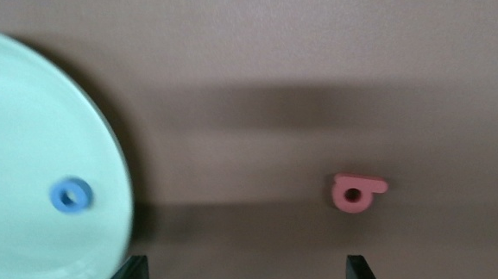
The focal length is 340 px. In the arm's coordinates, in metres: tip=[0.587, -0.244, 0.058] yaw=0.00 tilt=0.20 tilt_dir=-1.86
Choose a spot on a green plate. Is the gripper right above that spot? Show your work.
Green plate: at (34, 271)
Spot straight below the gripper: (259, 201)
Offset right in the image ≈ -0.164 m
Offset up in the image ≈ -0.050 m
Image right, in the arm's axes = (cos(yaw), sin(yaw)) = (cos(0.00), sin(0.00)) = (1.000, 0.000)
Image up, in the arm's axes = (-sin(yaw), cos(yaw)) = (0.000, 1.000)
Move = offset right * image right + offset up * image up = -0.164 * (1.000, 0.000) + (-0.050) * (0.000, 1.000) = (-0.164, -0.050) m
Target = tip + move = (0.587, -0.244) + (-0.164, -0.050) = (0.423, -0.294) m
Distance to move = sqrt((-0.164)^2 + (-0.050)^2) = 0.171 m
Lined up (within 0.02 m)? 0.171 >= 0.02, so no
